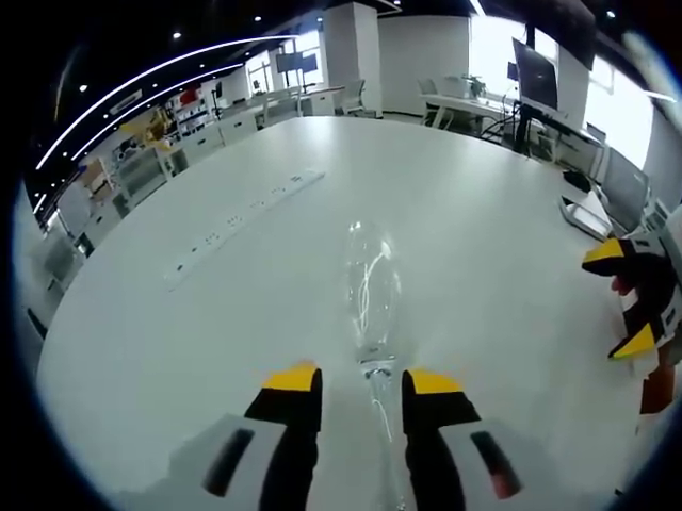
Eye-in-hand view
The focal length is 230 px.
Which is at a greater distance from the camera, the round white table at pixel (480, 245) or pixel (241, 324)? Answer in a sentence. That would be the round white table at pixel (480, 245).
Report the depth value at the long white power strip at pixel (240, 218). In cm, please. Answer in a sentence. The depth is 29.2 centimetres.
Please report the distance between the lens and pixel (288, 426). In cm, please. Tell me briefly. Roughly 5.8 centimetres from the viewpoint.
